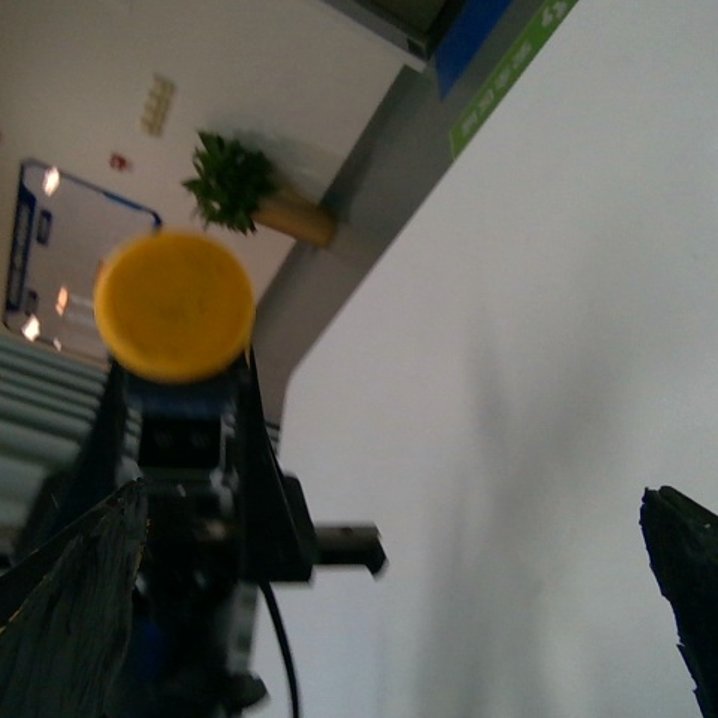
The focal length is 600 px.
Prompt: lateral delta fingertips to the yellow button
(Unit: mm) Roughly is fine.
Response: Something like 44 mm left.

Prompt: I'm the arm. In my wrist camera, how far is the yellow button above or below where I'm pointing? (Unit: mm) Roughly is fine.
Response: Offset is 16 mm up.

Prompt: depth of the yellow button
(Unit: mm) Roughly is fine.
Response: That's 133 mm.

